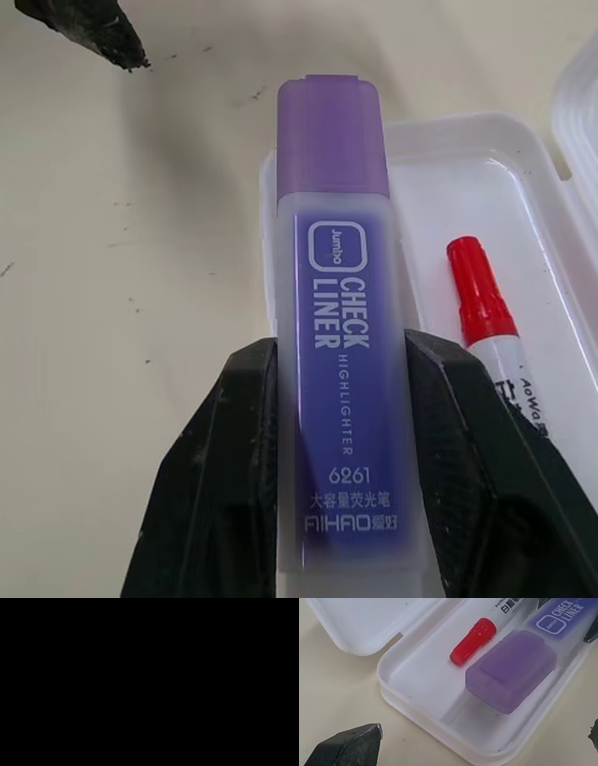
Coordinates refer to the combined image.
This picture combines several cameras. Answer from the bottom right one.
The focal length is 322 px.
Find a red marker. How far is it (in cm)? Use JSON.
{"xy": [473, 641], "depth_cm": 18.7}
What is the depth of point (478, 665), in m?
0.148
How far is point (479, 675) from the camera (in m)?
0.145
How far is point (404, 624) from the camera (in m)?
0.182
